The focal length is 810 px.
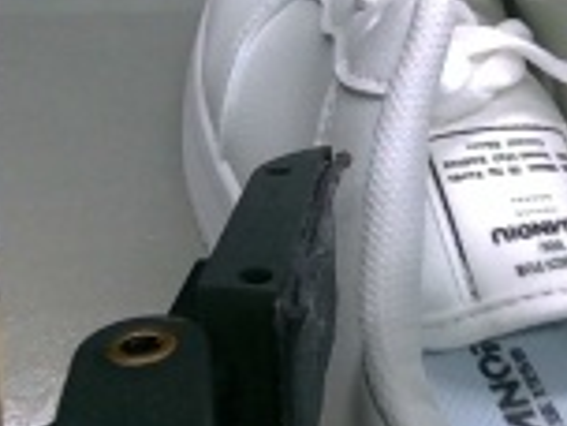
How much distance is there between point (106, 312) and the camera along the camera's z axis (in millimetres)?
207

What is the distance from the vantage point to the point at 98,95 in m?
0.25

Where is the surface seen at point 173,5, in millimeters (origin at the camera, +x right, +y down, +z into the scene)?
(-37, -72, 284)

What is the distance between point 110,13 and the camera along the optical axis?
279 mm

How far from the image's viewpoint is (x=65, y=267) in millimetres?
214

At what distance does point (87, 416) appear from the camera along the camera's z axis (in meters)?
0.07

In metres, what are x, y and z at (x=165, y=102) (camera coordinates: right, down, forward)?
(-0.035, -0.034, 0.255)

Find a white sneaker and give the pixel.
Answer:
(438, 80)

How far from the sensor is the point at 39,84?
255 millimetres

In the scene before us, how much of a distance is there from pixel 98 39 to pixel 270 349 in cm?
21.2

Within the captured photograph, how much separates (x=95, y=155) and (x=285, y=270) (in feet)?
0.55

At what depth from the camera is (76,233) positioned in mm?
221

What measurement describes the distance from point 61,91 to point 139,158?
36 millimetres

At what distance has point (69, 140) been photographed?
241 millimetres
